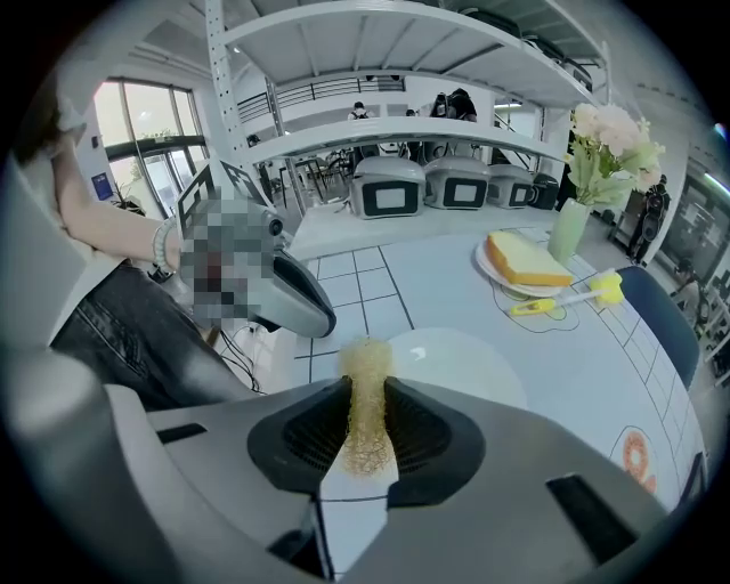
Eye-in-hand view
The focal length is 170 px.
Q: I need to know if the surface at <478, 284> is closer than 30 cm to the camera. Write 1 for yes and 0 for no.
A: 1
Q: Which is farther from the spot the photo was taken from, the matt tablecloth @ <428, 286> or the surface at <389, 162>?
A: surface at <389, 162>
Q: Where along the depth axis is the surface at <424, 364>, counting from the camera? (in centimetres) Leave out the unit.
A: 15.6
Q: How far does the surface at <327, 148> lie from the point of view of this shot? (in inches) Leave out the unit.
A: 30.0
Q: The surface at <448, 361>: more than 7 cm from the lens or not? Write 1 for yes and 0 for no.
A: 1
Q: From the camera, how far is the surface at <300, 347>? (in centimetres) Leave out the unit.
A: 19.2
